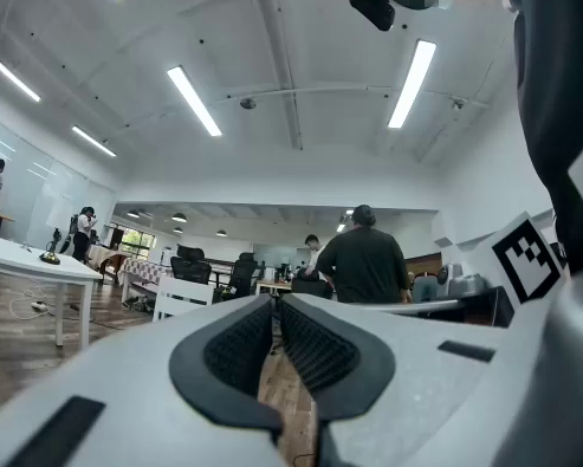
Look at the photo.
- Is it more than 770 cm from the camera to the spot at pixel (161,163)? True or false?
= False
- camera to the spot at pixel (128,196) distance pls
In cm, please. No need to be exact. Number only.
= 384
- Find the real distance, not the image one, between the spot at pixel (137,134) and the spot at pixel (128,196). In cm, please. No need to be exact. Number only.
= 185
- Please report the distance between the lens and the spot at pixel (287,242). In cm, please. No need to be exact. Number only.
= 515
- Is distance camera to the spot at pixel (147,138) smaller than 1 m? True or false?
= False
